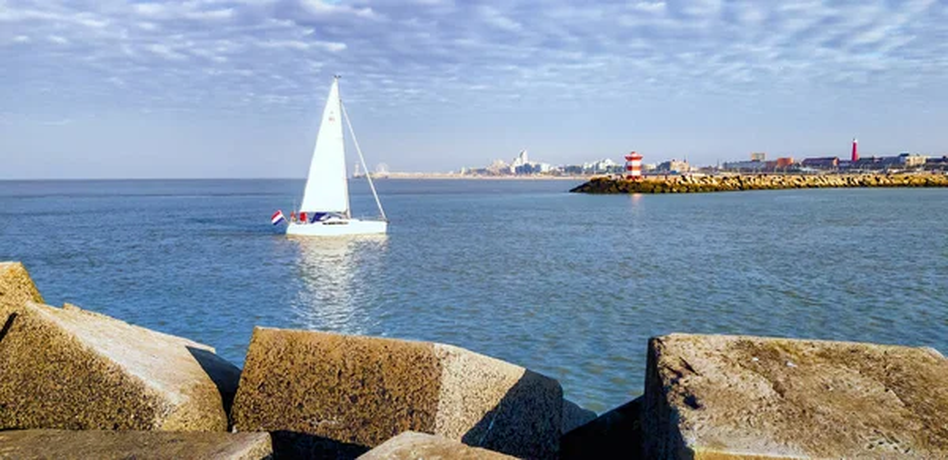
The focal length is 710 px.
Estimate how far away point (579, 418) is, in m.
5.820
